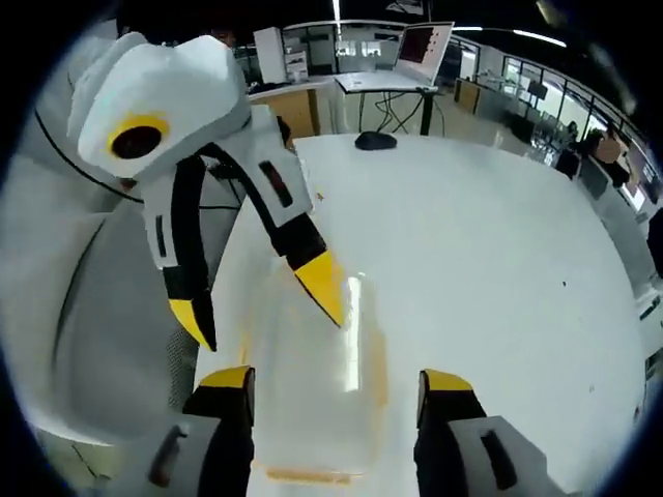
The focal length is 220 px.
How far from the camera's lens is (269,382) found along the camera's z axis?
8.01 inches

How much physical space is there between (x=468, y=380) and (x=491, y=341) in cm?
5.8

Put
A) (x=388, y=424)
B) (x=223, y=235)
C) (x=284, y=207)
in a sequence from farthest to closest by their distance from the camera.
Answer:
(x=223, y=235)
(x=388, y=424)
(x=284, y=207)

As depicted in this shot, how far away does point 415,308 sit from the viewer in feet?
0.784

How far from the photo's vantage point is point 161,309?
0.226 meters

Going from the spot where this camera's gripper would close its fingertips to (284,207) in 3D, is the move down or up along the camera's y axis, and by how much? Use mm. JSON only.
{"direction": "up", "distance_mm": 83}

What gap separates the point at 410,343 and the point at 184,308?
0.215 metres

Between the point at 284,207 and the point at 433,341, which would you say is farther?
the point at 433,341

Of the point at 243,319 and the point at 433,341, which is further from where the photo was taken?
the point at 243,319

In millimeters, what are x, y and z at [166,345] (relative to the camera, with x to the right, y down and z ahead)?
(-222, 107, 215)

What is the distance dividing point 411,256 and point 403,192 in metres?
0.143

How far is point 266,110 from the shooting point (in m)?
0.085

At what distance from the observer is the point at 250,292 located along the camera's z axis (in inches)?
10.57

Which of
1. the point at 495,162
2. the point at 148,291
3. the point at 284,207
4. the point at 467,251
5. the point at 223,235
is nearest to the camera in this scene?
the point at 284,207

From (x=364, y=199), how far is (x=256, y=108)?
284 mm

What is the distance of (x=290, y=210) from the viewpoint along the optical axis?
0.332 feet

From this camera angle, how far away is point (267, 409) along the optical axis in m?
0.186

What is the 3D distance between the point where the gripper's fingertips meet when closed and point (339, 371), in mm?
97

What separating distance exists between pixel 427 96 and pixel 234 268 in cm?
79.8

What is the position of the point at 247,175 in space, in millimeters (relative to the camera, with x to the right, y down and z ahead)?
(-42, -44, 96)

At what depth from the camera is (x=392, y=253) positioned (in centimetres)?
28.6

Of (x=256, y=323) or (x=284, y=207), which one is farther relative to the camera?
(x=256, y=323)

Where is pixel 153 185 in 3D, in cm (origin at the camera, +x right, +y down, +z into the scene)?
(-11.2, -5.0, 9.6)

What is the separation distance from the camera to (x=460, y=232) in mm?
298

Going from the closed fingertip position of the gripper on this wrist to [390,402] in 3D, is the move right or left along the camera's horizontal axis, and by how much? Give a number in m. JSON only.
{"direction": "right", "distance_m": 0.046}

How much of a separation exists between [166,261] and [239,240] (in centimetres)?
21.7

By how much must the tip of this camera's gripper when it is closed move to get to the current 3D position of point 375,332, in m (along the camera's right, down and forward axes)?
(0.035, 0.019, 0.100)
